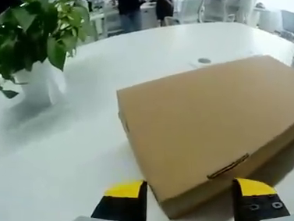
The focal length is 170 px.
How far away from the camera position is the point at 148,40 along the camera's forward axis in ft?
2.301

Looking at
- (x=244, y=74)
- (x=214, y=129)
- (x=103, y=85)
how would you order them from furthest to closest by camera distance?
(x=103, y=85) → (x=244, y=74) → (x=214, y=129)

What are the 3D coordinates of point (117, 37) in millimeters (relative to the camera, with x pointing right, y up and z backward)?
(-184, 396, -853)

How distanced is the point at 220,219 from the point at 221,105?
13.5cm

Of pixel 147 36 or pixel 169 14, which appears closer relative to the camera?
pixel 147 36

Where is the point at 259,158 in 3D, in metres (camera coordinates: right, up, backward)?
(0.104, -0.047, -0.125)

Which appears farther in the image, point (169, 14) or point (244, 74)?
point (169, 14)

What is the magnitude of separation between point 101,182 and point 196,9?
108.74 inches

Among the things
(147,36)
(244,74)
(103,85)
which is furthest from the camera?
(147,36)

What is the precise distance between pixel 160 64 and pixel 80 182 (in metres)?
0.383

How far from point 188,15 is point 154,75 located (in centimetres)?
234.8

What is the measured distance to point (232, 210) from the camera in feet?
0.492

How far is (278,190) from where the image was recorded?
14.5cm

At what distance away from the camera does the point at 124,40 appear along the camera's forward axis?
0.763 meters

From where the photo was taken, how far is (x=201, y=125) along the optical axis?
0.145 metres

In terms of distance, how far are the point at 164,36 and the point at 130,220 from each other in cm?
78.1

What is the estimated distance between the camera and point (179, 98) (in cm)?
18.1

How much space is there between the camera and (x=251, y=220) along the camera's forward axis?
4.8 centimetres

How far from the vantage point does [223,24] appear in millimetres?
910

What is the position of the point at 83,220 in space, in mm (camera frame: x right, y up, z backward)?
(-34, -50, -61)

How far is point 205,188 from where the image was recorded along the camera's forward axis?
0.376ft

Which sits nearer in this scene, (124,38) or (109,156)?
(109,156)

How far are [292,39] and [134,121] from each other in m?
2.847
